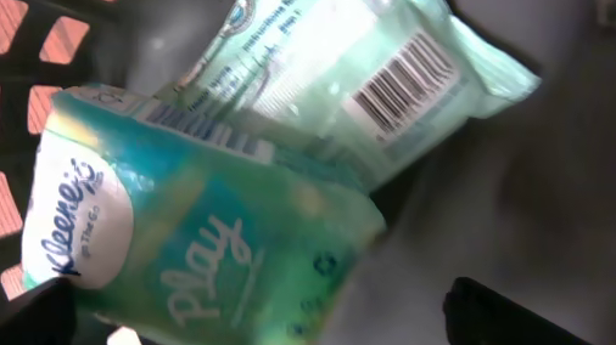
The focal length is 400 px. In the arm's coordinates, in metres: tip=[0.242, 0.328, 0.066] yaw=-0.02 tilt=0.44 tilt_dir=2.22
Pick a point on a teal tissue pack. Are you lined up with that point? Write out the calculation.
Teal tissue pack: pixel (193, 247)
Going straight down, the gripper lands at: (252, 301)
Offset right in the picture: about -0.009 m
Offset up in the picture: about 0.017 m
Picture right, in the arm's axes = (cos(yaw), sin(yaw)) = (cos(-0.02), sin(-0.02)) = (1.000, -0.020)
Picture up, in the arm's axes = (-sin(yaw), cos(yaw)) = (0.020, 1.000)
Move = offset right * picture right + offset up * picture up = -0.009 * (1.000, -0.020) + 0.017 * (0.020, 1.000) = (-0.009, 0.017) m
New position = tip + move = (0.242, 0.328) + (-0.009, 0.017) = (0.233, 0.345) m
Length of the move = sqrt((-0.009)^2 + 0.017^2) = 0.019 m
Lined up (within 0.02 m)? 0.019 < 0.02, so yes
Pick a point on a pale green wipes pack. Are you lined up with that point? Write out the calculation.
Pale green wipes pack: pixel (351, 41)
Going straight down, the gripper lands at: (252, 301)
Offset right in the picture: about 0.021 m
Offset up in the picture: about 0.062 m
Picture right, in the arm's axes = (cos(yaw), sin(yaw)) = (cos(-0.02), sin(-0.02)) = (1.000, -0.020)
Picture up, in the arm's axes = (-sin(yaw), cos(yaw)) = (0.020, 1.000)
Move = offset right * picture right + offset up * picture up = 0.021 * (1.000, -0.020) + 0.062 * (0.020, 1.000) = (0.022, 0.062) m
New position = tip + move = (0.242, 0.328) + (0.022, 0.062) = (0.264, 0.390) m
Length of the move = sqrt(0.022^2 + 0.062^2) = 0.066 m
Lined up (within 0.02 m)? 0.066 >= 0.02, so no
